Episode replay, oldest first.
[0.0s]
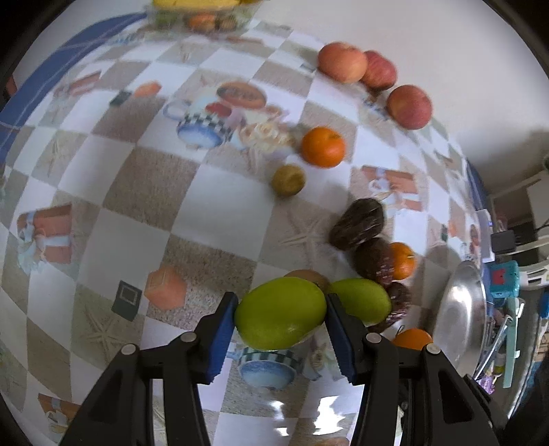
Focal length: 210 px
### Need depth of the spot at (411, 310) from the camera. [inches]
Close to 7.6 in.

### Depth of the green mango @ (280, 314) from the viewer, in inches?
Maybe 3.8 in.

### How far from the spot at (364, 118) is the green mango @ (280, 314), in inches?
10.0 in or so.

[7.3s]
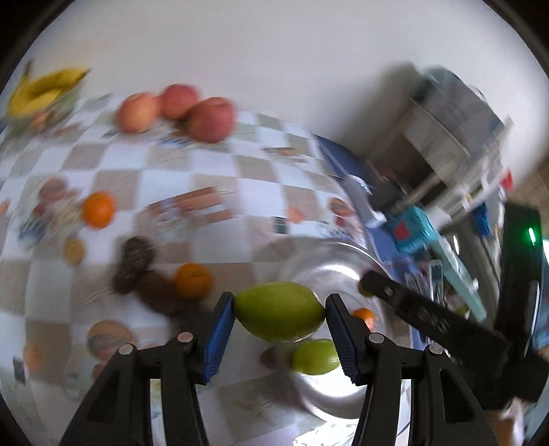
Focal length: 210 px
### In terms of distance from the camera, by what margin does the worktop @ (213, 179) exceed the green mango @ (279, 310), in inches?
6.0 in, approximately.

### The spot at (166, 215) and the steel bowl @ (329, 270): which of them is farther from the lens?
The steel bowl @ (329, 270) is further.

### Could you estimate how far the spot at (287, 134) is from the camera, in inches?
Roughly 16.9 in from the viewpoint.

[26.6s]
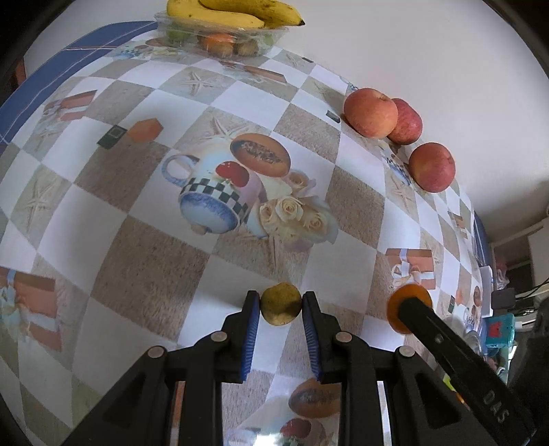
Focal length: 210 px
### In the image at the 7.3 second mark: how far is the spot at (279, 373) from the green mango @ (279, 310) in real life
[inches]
That's roughly 4.7 in.

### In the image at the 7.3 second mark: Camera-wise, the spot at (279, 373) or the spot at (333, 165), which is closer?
Should be the spot at (279, 373).

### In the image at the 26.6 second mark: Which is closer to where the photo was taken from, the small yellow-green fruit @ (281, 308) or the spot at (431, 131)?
the small yellow-green fruit @ (281, 308)

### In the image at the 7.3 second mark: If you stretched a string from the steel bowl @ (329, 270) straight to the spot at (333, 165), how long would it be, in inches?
They're about 11.6 in apart.

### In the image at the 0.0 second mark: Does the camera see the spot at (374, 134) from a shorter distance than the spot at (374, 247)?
nope

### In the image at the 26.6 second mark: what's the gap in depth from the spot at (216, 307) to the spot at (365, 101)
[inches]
I'd say 2.9 in.

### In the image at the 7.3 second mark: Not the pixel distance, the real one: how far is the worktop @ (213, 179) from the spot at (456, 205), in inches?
Around 28.2 in, point to point.

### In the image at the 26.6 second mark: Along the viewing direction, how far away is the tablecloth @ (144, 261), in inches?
The camera is 4.4 in from the tablecloth @ (144, 261).

